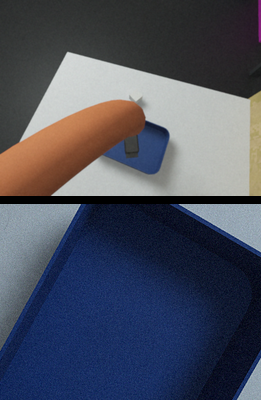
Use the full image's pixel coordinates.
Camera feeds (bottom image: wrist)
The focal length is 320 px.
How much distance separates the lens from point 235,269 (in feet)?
1.03

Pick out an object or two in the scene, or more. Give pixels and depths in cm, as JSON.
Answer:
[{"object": "bin", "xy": [129, 342], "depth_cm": 30.9}]

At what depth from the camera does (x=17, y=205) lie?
29.8 centimetres

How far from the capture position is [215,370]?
31.2 centimetres

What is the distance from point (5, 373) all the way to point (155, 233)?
19.5 cm

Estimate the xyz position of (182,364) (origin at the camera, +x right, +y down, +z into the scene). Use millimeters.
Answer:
(50, 61, 314)

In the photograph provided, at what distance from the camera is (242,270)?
0.31 m

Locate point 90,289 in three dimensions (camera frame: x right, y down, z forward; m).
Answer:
(-0.039, -0.012, 0.304)

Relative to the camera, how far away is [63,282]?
301mm

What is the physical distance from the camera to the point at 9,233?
0.978 ft

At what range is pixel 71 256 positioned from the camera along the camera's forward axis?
30.1 cm

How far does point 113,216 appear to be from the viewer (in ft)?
0.99
